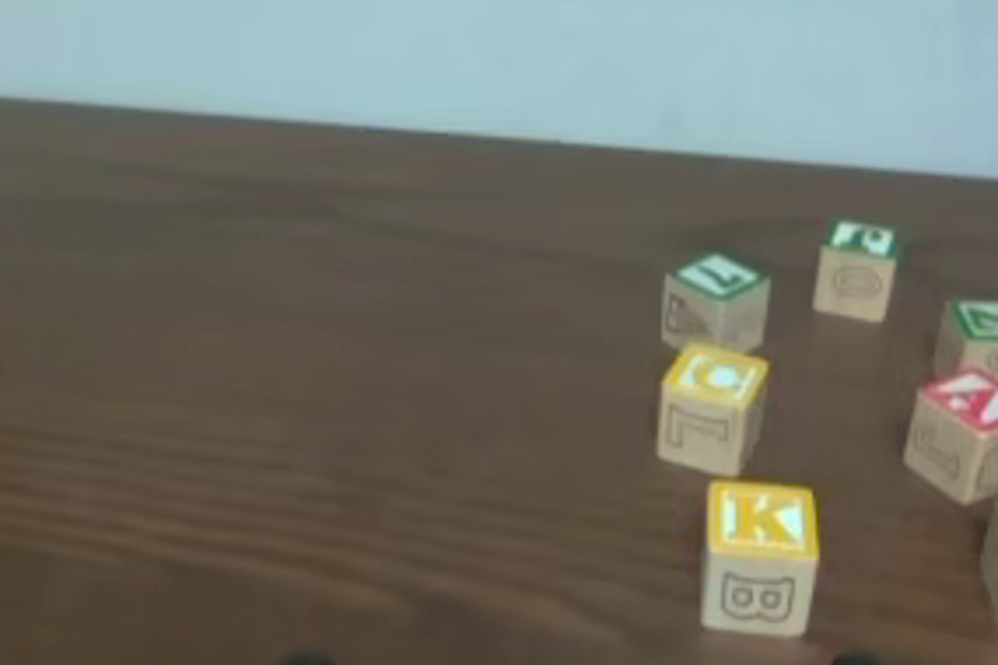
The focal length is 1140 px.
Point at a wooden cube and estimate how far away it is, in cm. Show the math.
Pixel: (758, 565)
Opposite edges: (756, 631), (766, 484)
Size in pixels = √((766 - 756)² + (631 - 484)²) = 147 px
Physical size ≈ 4.1 cm
Depth = focal length × physical size / size in pixels = 1140 × 4.1 / 147 = 31.8 cm
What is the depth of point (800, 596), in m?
0.313
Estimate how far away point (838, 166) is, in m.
0.609
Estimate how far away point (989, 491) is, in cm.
37.3
